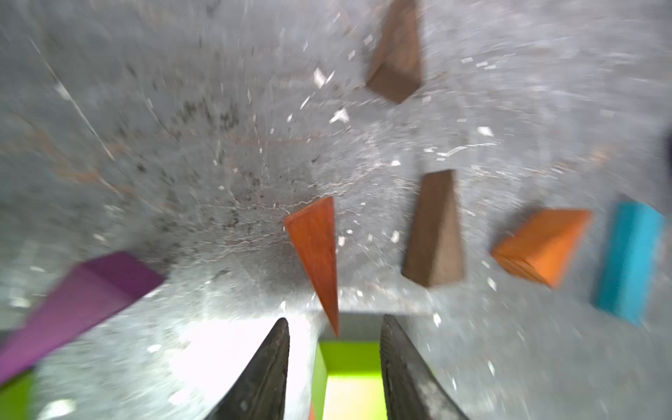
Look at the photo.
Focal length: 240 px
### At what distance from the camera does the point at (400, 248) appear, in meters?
0.15 meters

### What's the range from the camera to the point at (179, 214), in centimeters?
12 centimeters

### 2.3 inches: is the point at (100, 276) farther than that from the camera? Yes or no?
yes

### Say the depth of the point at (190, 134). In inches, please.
5 inches

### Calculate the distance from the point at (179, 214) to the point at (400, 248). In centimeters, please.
13 centimeters

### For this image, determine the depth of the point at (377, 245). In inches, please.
6 inches

